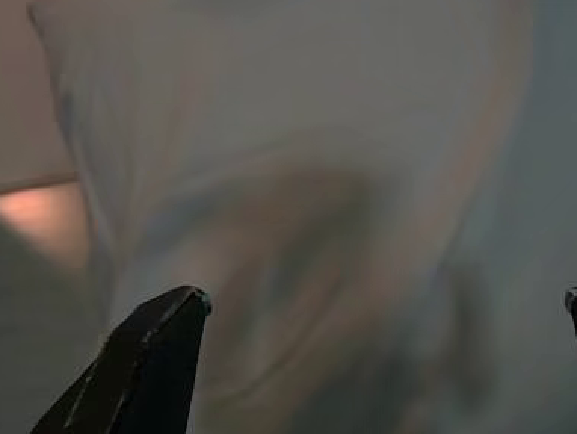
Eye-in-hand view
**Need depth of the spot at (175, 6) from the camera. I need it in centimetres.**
About 31.2 centimetres.

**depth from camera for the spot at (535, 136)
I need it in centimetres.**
Roughly 25.9 centimetres.

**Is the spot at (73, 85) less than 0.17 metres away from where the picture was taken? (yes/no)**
No

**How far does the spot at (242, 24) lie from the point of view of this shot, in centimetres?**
Close to 30.2 centimetres.

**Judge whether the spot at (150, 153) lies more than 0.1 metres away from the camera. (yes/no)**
Yes

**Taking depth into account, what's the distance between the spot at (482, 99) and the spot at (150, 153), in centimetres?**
~14.6 centimetres

